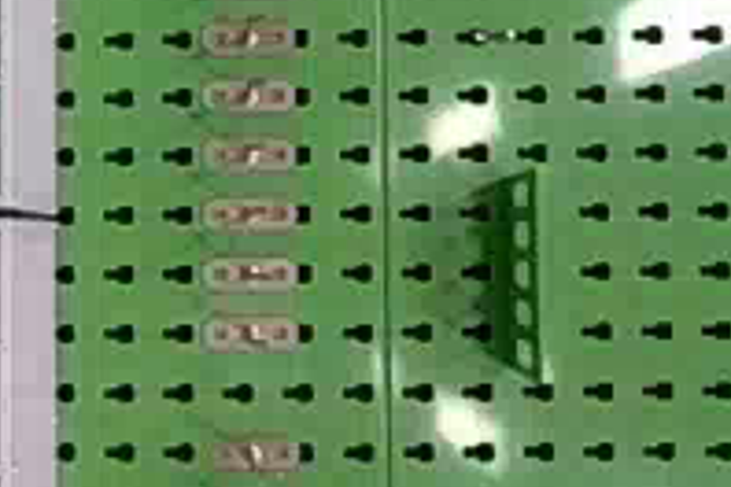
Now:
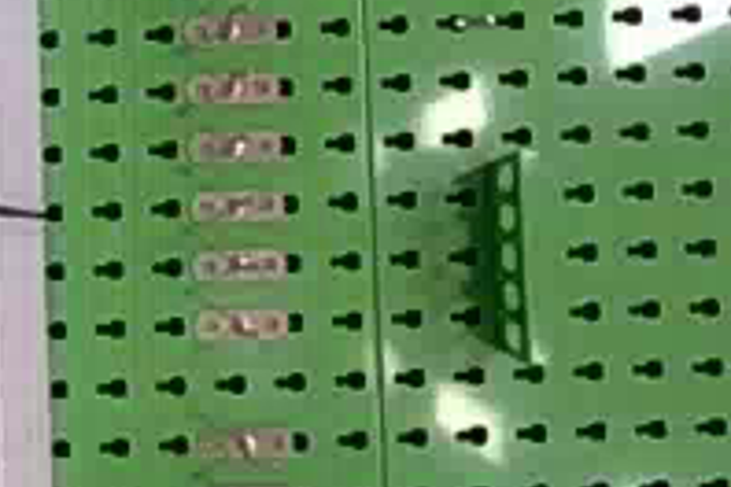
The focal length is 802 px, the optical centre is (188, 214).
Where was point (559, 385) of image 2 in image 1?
[568, 404]
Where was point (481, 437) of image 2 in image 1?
[488, 453]
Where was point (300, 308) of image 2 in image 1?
[310, 318]
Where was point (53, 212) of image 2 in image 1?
[65, 215]
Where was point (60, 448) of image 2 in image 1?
[66, 452]
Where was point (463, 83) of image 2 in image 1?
[480, 97]
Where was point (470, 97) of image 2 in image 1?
[487, 112]
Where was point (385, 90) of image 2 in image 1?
[402, 102]
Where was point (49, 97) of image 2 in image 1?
[64, 100]
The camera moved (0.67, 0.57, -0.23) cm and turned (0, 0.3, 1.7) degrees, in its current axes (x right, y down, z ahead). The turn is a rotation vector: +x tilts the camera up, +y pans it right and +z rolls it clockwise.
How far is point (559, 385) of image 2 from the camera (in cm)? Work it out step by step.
Match in image 1: (568, 404)
Lens distortion: small
Corrected for the turn = (568, 404) rotated by (0, -0.3, -1.7) degrees = (568, 392)
Disparity in x = 568 - 559 = 9 px, too small to triangulate
Depth by eye ≈ 65.9 cm
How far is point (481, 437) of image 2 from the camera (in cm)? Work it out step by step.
Match in image 1: (488, 453)
Lens distortion: small
Corrected for the turn = (488, 453) rotated by (0, -0.3, -1.7) degrees = (490, 444)
Disparity in x = 490 - 481 = 9 px, too small to triangulate
Depth by eye ≈ 66.8 cm
